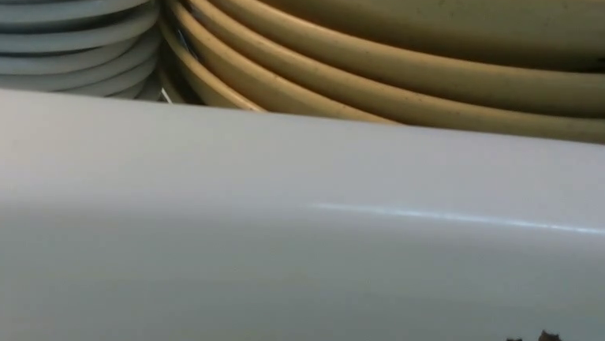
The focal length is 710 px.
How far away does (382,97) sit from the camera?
21.1 centimetres

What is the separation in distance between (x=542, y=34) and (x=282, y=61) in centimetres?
7.2

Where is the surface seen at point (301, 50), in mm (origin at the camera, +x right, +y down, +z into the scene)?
(0, -35, 214)

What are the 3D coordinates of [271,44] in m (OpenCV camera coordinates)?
(-0.009, -0.038, 0.216)

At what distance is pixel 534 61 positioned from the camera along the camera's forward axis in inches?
8.06

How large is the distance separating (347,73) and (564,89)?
0.060m

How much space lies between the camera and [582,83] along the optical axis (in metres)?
0.206

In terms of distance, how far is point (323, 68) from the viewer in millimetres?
212

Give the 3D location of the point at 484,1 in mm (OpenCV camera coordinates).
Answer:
(46, -43, 189)

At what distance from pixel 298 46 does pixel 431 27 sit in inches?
1.52

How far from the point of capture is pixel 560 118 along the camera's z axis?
213 mm

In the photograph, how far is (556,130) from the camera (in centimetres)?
21.4

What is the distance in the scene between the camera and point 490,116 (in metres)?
0.209

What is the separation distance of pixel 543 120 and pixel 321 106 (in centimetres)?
6.4

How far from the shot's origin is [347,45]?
20.6 centimetres

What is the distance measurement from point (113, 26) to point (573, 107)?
0.477 ft

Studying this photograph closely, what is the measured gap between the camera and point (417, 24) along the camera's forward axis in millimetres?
199
